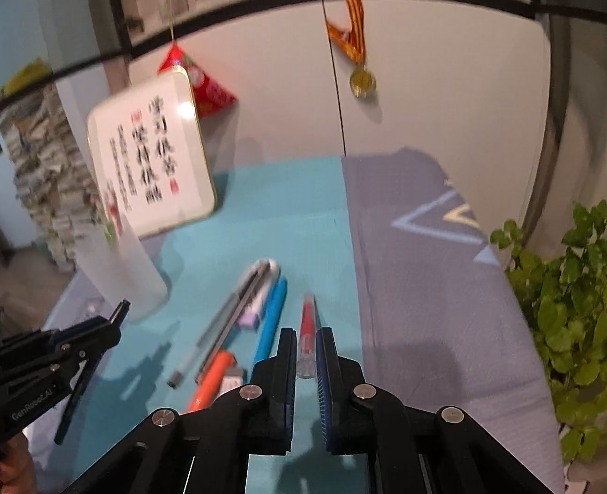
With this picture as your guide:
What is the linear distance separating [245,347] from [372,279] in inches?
5.11

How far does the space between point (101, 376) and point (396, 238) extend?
0.342 metres

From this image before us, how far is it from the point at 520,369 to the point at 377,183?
301 millimetres

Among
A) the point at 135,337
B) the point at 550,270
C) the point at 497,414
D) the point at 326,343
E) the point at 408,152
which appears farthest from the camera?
the point at 408,152

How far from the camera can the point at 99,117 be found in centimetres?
33.7

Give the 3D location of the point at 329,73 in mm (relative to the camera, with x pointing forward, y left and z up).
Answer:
(528, -54, 371)

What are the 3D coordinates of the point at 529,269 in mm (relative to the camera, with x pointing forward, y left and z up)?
(426, -438, -38)

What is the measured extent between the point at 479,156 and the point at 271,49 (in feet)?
1.776

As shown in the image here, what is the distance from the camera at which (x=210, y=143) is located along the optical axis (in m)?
0.669

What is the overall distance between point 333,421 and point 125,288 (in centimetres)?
25.1

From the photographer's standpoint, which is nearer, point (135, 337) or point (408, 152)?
point (135, 337)

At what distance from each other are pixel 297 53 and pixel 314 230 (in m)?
0.432

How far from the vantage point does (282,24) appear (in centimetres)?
46.5

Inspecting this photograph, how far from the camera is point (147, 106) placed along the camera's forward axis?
34.6 cm

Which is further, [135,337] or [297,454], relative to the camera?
[135,337]

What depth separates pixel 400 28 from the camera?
43.4cm

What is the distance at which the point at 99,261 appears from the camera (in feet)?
0.688

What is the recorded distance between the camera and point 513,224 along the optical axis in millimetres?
473

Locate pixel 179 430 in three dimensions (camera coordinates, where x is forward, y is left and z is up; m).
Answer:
(0.059, 0.033, -0.048)

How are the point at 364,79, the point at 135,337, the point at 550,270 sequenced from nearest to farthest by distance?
the point at 135,337 → the point at 550,270 → the point at 364,79

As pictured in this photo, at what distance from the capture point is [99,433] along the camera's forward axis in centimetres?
16.3

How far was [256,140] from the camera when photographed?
655 mm

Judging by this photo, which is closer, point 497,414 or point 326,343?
point 326,343
